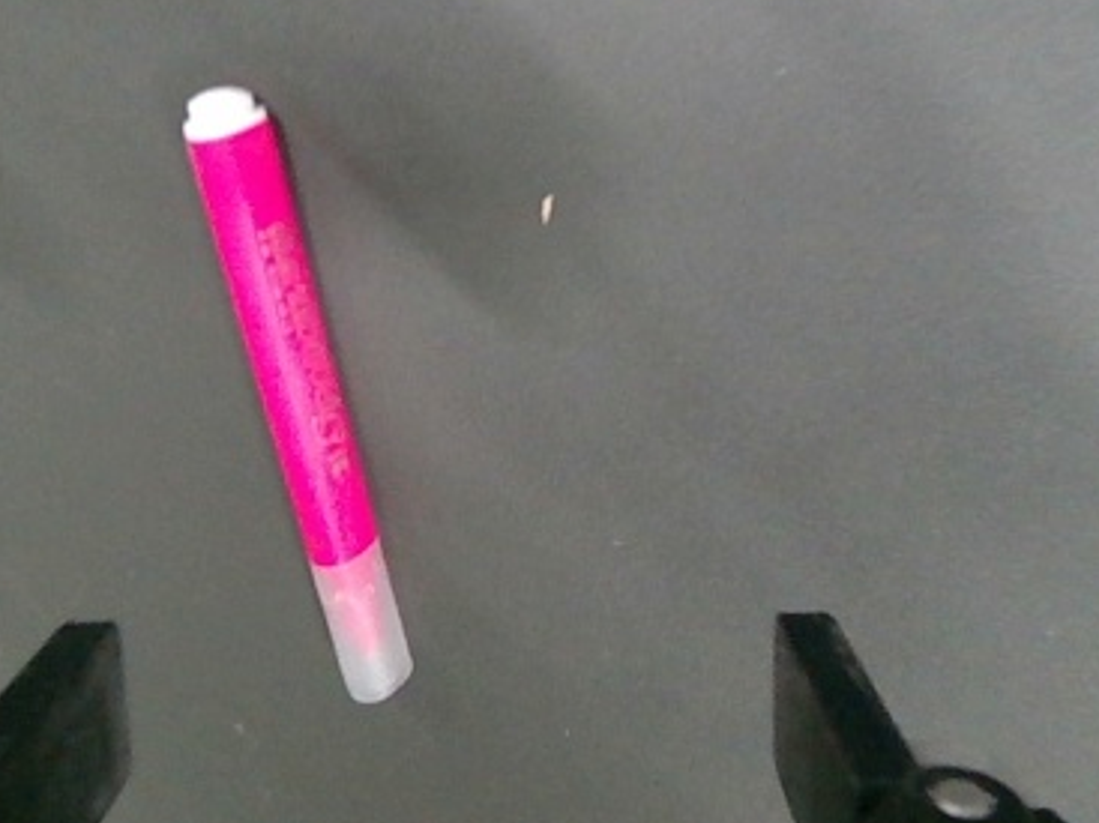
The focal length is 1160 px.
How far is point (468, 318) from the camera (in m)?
0.226
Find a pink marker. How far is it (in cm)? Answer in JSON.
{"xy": [297, 390], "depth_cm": 22.6}
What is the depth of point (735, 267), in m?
0.215
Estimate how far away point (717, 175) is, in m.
0.209
